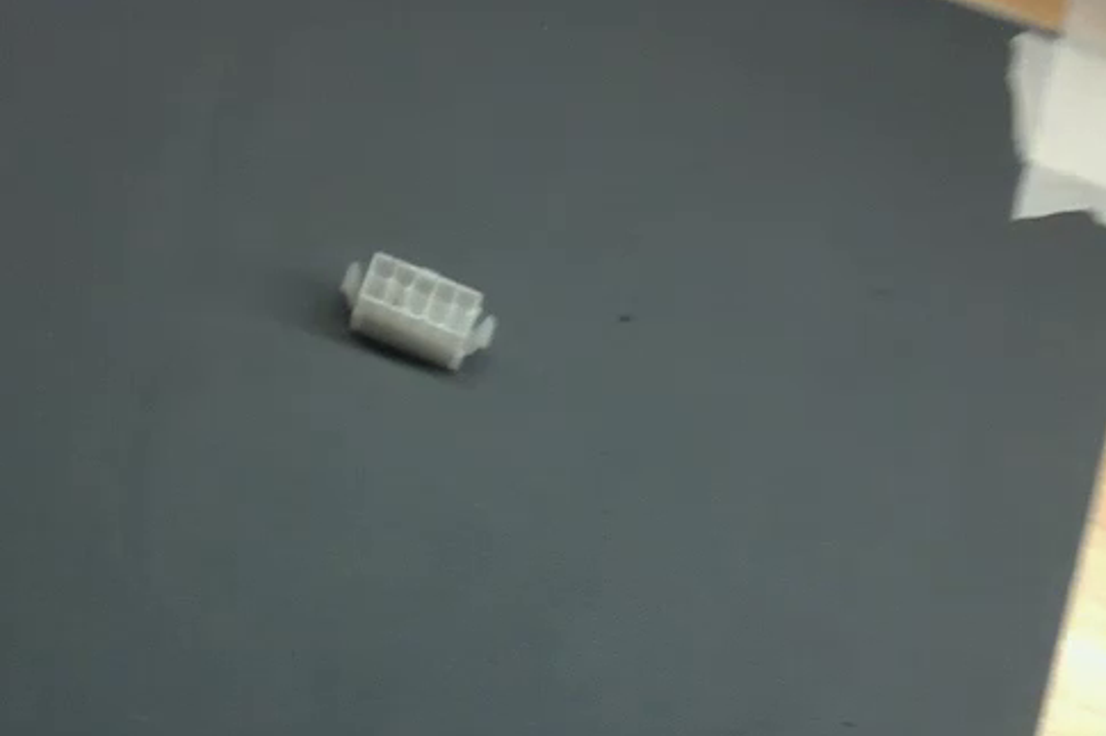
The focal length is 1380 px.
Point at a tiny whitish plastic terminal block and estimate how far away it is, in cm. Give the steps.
Pixel: (413, 311)
Edge pixels: (345, 280), (490, 342)
Apparent size = √((490 - 345)² + (342 - 280)²) = 158 px
Actual size ≈ 3.2 cm
Depth = focal length · actual size / apparent size = 1380 · 3.2 / 158 = 27.9 cm
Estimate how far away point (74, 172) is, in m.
0.289
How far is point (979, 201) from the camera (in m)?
0.316
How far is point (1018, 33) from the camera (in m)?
0.323
